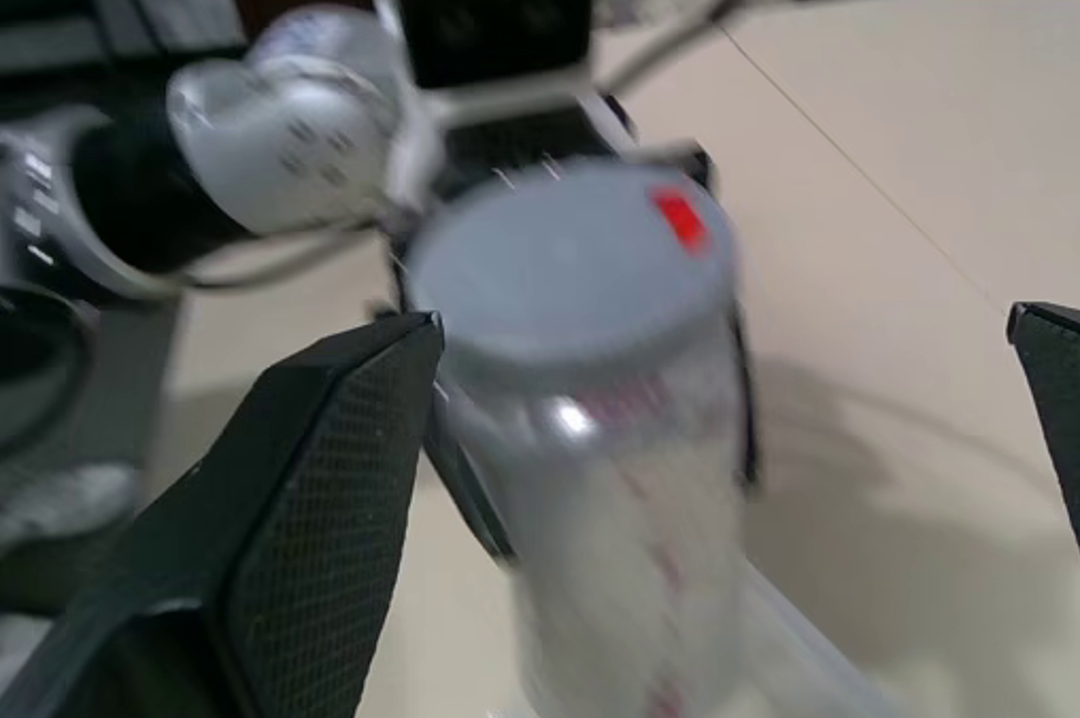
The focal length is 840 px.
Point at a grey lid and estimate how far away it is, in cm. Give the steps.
Pixel: (562, 281)
Edges: (414, 294), (735, 257)
Span in pixels = √((735 - 414)² + (294 - 257)²) = 323 px
True span ≈ 4.8 cm
Depth = focal length × true span / span in pixels = 840 × 4.8 / 323 = 12.5 cm
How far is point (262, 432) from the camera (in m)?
0.07
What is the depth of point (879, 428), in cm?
37.0
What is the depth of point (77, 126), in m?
0.27
